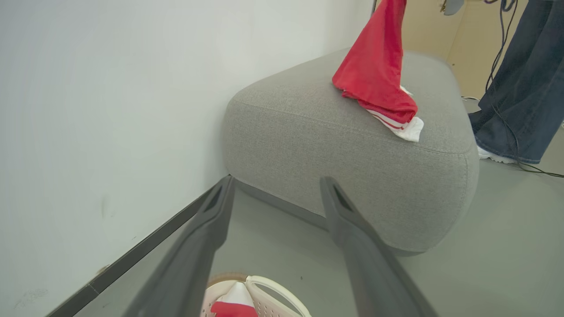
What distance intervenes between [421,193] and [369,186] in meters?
0.085

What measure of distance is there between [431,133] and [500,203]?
1.932 feet

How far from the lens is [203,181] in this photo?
0.632 metres

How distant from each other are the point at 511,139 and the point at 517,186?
18.5 cm

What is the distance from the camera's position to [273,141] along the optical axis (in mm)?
479

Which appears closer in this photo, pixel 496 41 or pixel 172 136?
pixel 172 136

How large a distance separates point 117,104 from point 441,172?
561mm

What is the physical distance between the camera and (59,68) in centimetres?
29.1

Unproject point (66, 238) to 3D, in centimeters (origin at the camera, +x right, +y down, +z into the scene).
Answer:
(-38.8, 15.8, 37.0)

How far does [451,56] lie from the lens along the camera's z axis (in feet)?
4.759

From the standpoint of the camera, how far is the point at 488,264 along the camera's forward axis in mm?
498

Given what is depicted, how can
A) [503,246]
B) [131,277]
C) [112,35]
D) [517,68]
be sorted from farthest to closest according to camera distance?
[517,68], [503,246], [131,277], [112,35]

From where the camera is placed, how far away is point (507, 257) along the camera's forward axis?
0.511m

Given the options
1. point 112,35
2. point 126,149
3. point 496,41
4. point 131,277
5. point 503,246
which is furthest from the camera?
point 496,41

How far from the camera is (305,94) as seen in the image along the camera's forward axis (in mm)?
474

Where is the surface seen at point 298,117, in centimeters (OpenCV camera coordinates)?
(3.6, -7.1, 44.5)

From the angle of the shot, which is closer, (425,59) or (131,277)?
(131,277)

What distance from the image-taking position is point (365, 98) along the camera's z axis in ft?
1.273

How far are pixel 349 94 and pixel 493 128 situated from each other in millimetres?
814

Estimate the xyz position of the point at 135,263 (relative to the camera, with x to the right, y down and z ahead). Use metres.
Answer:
(-0.347, 0.266, 0.501)

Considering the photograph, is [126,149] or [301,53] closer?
[126,149]

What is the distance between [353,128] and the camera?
39.9cm

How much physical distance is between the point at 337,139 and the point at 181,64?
356 millimetres
